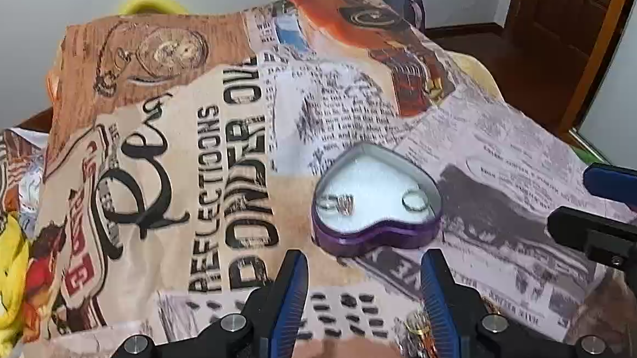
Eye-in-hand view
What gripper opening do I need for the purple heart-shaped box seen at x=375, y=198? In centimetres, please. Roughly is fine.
10 cm
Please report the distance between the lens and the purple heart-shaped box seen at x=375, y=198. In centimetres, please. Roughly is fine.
27 cm
